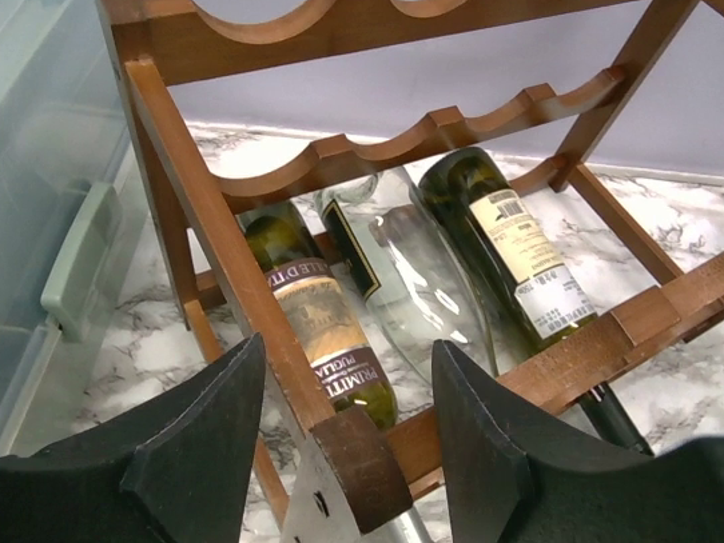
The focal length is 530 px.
**Question:** What's the length of the vector from the spot at column 715, row 51 to the spot at column 257, row 274?
[a] 29 cm
[b] 56 cm
**Answer:** b

**Question:** Calculate the distance from the spot at column 116, row 190 to the spot at column 309, row 478.
[a] 27 cm
[b] 56 cm
**Answer:** a

**Question:** Can you estimate how far the spot at column 278, row 70 is from the spot at column 691, row 104?
[a] 187 cm
[b] 45 cm
[c] 92 cm
[d] 382 cm
**Answer:** b

**Question:** Where along the depth axis is the spot at column 715, row 51, counting from the camera?
[a] 96 cm
[b] 28 cm
[c] 52 cm
**Answer:** c

**Question:** quick q: the spot at column 713, row 275 under 10 cm from the cam?
[a] No
[b] Yes
**Answer:** a

